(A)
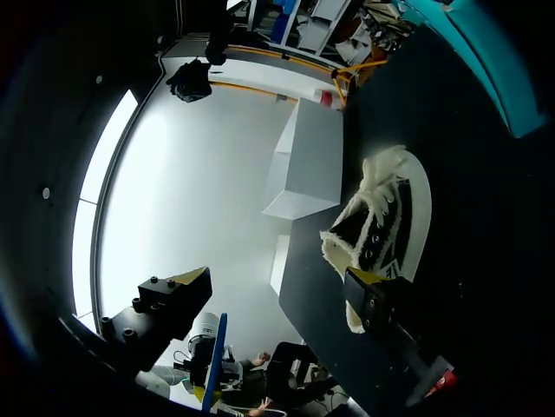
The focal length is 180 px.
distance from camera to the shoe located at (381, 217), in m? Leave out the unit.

0.18

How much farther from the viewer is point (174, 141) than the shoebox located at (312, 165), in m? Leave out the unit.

1.12

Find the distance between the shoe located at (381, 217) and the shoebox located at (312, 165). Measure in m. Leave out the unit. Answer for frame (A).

0.27

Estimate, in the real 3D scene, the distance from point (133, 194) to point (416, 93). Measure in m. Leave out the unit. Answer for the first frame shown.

2.06

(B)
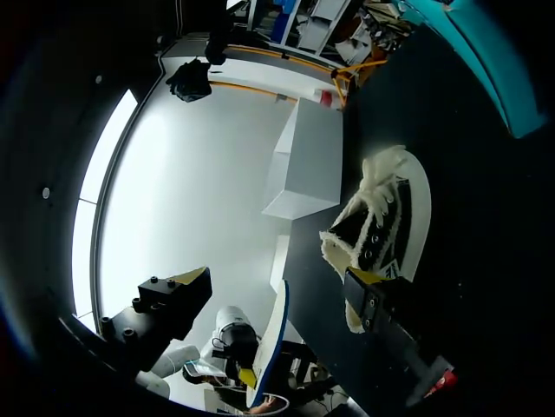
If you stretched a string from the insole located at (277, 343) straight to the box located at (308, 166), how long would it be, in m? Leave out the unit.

0.36

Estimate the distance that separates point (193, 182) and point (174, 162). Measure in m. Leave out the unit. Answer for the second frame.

0.30

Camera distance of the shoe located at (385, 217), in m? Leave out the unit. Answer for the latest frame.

0.18

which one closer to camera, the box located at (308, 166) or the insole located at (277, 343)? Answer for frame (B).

insole

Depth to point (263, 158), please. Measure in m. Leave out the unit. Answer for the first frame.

1.69

